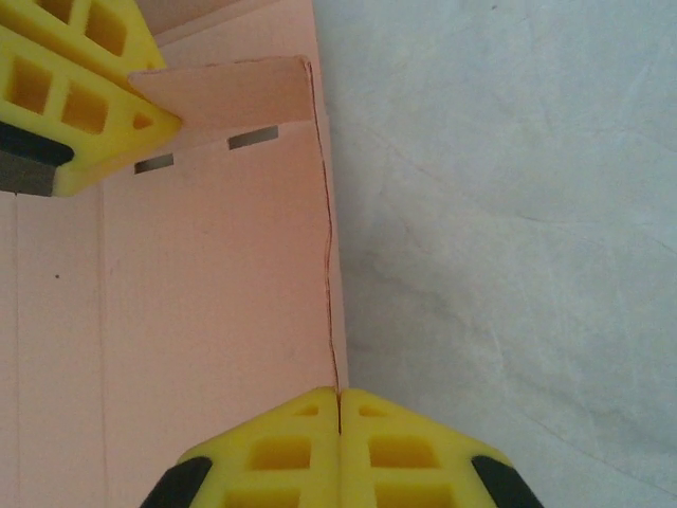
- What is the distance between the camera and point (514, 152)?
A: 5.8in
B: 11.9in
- A
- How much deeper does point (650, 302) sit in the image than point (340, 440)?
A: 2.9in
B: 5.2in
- A
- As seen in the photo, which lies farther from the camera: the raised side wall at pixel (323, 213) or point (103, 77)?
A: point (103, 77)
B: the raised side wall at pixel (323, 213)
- B
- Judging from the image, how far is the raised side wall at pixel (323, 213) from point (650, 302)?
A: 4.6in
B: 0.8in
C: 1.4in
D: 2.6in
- A
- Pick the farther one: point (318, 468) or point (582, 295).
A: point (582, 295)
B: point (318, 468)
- A
